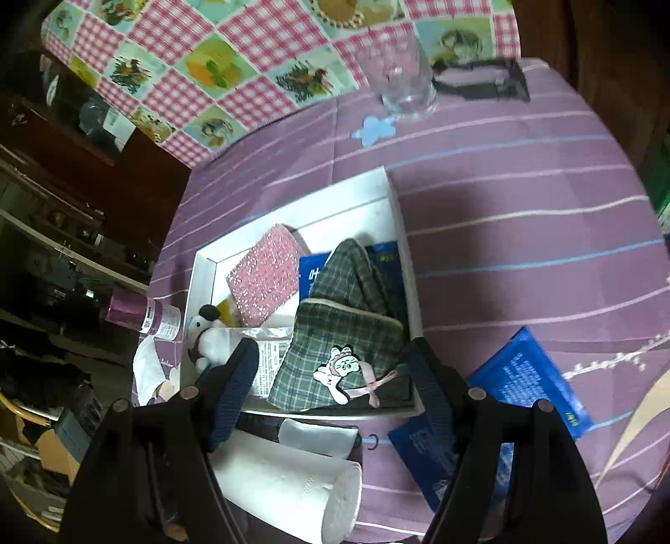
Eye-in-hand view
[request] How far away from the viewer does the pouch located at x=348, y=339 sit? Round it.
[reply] 0.15 m.
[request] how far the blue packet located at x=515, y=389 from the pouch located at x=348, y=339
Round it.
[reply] 0.12 m.
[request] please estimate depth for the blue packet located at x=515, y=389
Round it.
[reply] 0.13 m.
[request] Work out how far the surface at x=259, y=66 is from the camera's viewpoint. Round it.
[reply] 0.30 m.
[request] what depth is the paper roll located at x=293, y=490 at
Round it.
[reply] 0.12 m.
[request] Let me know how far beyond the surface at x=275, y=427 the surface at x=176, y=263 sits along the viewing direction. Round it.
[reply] 0.24 m.
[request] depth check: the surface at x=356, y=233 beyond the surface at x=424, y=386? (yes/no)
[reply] Yes.
